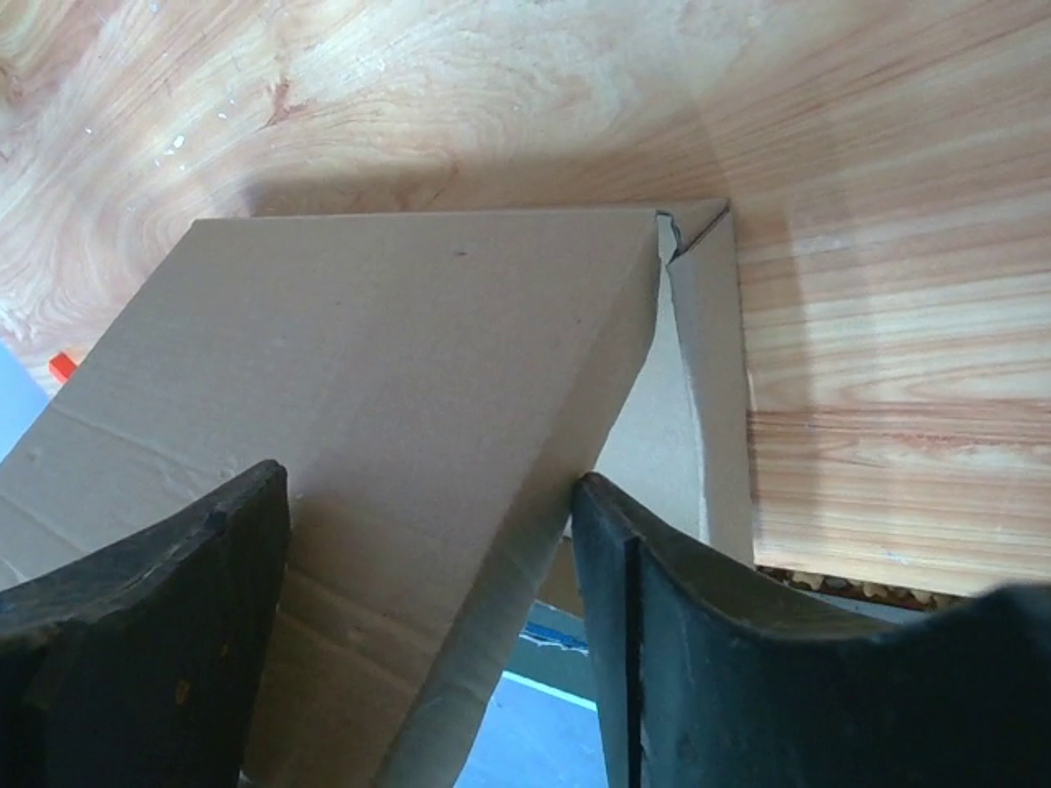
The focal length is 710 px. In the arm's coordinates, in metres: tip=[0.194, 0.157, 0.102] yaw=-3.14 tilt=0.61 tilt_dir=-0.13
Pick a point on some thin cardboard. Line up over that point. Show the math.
Thin cardboard: at (399, 352)
Spot straight below the gripper: (429, 474)
Gap right in the picture ~ -0.022 m
Gap up in the picture ~ 0.009 m
Picture right, in the arm's axes = (cos(yaw), sin(yaw)) = (cos(-3.14), sin(-3.14)) = (-1.000, -0.002)
Picture up, in the arm's axes = (-sin(yaw), cos(yaw)) = (0.002, -1.000)
Move = gap right * picture right + gap up * picture up = -0.022 * (-1.000, -0.002) + 0.009 * (0.002, -1.000) = (0.022, -0.009) m
Goal = tip + move = (0.194, 0.157) + (0.022, -0.009) = (0.216, 0.148) m
Length of the move = sqrt(0.022**2 + (-0.009)**2) = 0.024 m
Lined up already (within 0.02 m)? 0.024 >= 0.02, so no
